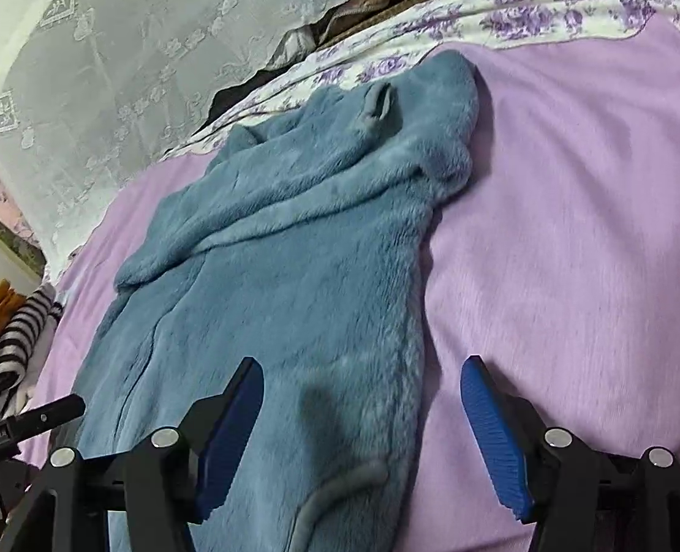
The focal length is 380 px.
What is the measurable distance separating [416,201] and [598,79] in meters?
0.144

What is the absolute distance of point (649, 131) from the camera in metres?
0.117

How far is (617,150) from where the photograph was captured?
0.402 ft

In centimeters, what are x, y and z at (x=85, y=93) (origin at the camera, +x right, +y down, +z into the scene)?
(-67.0, -46.3, 73.1)

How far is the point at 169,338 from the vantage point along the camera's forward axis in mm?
225

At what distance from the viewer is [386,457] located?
10.2cm

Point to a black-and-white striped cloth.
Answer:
[21, 335]

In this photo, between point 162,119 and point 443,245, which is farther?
point 162,119

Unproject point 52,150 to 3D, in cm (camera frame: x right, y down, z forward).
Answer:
(-87.0, -36.5, 84.3)

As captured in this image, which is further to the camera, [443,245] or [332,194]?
[332,194]

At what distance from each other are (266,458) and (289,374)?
33mm

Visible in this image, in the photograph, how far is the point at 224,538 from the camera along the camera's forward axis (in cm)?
10.5

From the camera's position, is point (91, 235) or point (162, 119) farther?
point (91, 235)

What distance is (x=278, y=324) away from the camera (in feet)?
0.547

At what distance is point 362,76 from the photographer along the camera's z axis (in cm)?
38.2

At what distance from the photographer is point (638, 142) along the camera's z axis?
0.118m

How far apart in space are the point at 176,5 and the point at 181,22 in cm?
4.5

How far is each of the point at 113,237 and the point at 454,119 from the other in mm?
627
